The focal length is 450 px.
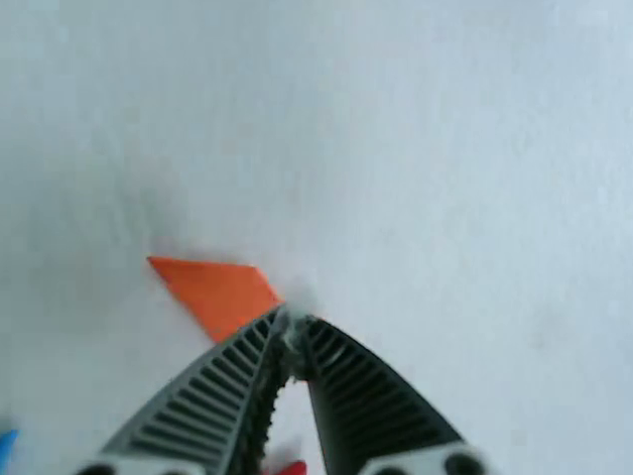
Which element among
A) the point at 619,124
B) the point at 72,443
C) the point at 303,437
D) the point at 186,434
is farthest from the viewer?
the point at 619,124

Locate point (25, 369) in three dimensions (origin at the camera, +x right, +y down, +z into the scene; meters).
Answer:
(-0.086, 0.039, 0.135)

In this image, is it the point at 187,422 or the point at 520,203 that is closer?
the point at 187,422

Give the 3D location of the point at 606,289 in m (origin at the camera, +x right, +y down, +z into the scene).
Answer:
(0.130, 0.024, 0.206)

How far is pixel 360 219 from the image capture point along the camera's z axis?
17.2 cm

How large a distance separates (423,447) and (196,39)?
0.476ft

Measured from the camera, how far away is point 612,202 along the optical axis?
211 millimetres

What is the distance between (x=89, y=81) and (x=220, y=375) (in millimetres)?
109

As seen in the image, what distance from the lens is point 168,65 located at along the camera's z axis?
15.6 cm

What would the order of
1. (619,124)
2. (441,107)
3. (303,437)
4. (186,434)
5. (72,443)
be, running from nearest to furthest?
(186,434) < (72,443) < (303,437) < (441,107) < (619,124)

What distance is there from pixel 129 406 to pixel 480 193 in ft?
0.50

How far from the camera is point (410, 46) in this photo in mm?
184

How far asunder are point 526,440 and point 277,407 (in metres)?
0.11

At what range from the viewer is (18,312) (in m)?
0.14

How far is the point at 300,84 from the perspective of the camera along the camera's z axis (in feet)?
0.56

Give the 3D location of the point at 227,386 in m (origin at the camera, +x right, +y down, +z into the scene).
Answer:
(-0.019, 0.031, 0.096)

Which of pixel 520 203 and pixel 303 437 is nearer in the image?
pixel 303 437

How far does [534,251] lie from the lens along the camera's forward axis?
195 mm

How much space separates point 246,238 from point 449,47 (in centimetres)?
11.6

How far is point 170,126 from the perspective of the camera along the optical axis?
0.15 m

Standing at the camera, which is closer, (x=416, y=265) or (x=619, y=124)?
(x=416, y=265)

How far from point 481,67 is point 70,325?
0.602 feet

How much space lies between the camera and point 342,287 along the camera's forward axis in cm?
16.7
